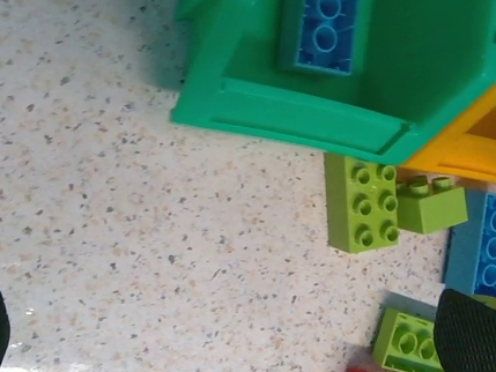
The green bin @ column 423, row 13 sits 18.9 cm from the gripper's fingertips.
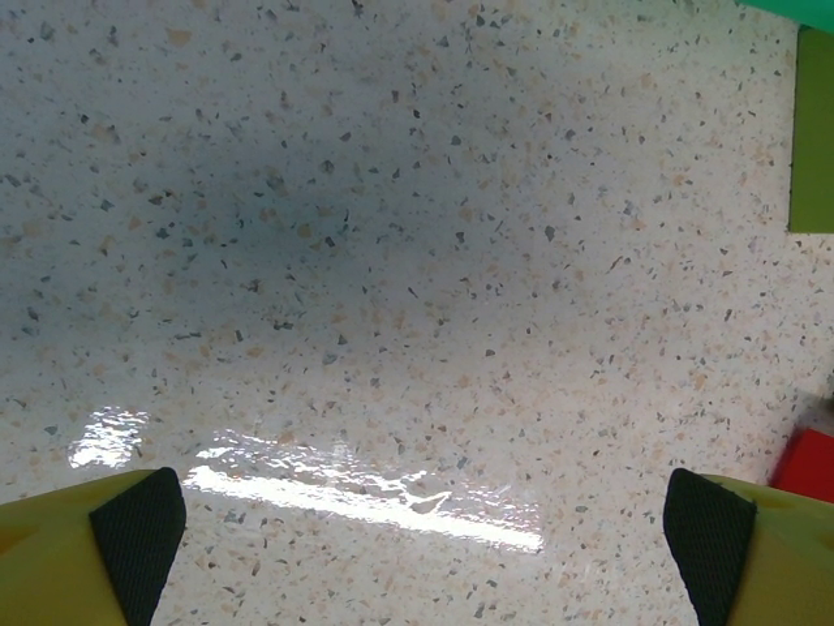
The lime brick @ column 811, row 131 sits 16.8 cm from the gripper's fingertips.
